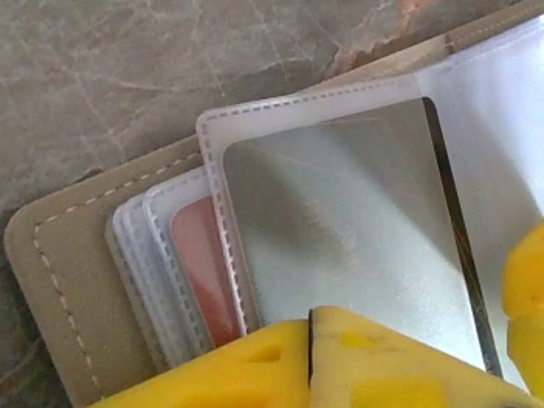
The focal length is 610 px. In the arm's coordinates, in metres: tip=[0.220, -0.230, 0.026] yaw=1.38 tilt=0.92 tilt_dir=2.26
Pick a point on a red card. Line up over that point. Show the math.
Red card: at (202, 264)
Going straight down, the gripper lands at: (259, 332)
Gap right in the image ≈ -0.013 m
Gap up in the image ≈ 0.012 m
Image right, in the arm's axes = (cos(yaw), sin(yaw)) = (cos(1.38), sin(1.38)) = (0.190, 0.982)
Image up, in the arm's axes = (-sin(yaw), cos(yaw)) = (-0.982, 0.190)
Move = gap right × image right + gap up × image up = -0.013 × (0.190, 0.982) + 0.012 × (-0.982, 0.190) = (-0.014, -0.010) m
New position = tip + move = (0.220, -0.230) + (-0.014, -0.010) = (0.206, -0.240) m
Distance to move = √((-0.014)² + (-0.010)²) = 0.017 m
Lined up before the move (within 0.02 m)? 0.017 < 0.02, so yes
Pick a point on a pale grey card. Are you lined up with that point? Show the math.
Pale grey card: at (337, 225)
Going straight down, the gripper lands at: (259, 332)
Gap right in the image ≈ 0.015 m
Gap up in the image ≈ 0.019 m
Image right, in the arm's axes = (cos(yaw), sin(yaw)) = (cos(1.38), sin(1.38)) = (0.190, 0.982)
Image up, in the arm's axes = (-sin(yaw), cos(yaw)) = (-0.982, 0.190)
Move = gap right × image right + gap up × image up = 0.015 × (0.190, 0.982) + 0.019 × (-0.982, 0.190) = (-0.016, 0.018) m
New position = tip + move = (0.220, -0.230) + (-0.016, 0.018) = (0.204, -0.212) m
Distance to move = √((-0.016)² + 0.018²) = 0.024 m
Lined up (within 0.02 m)? 0.024 ≥ 0.02, so no
